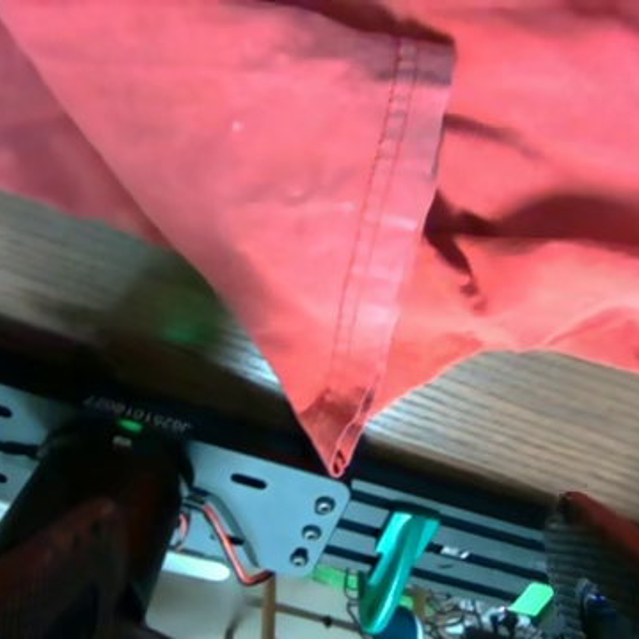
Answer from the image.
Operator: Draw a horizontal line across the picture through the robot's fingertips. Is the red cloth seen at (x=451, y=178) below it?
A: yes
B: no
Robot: B: no
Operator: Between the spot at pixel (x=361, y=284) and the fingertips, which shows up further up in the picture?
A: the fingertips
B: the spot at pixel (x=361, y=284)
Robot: B: the spot at pixel (x=361, y=284)
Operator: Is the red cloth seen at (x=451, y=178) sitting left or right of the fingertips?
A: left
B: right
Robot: B: right
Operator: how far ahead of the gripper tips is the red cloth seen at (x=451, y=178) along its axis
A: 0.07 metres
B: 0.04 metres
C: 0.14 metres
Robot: C: 0.14 metres
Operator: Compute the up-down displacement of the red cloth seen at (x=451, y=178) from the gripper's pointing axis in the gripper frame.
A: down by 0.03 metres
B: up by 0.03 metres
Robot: B: up by 0.03 metres
